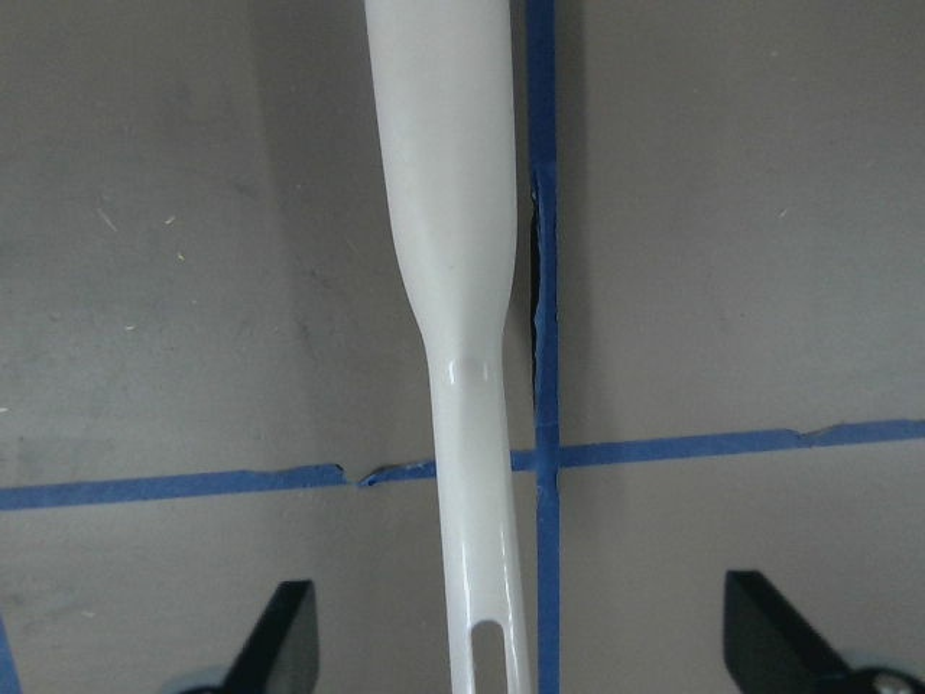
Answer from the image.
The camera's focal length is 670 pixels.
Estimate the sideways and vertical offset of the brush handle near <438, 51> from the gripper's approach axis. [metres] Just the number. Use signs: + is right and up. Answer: (-0.020, 0.135)
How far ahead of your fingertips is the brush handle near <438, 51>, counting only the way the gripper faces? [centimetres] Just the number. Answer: 3.5
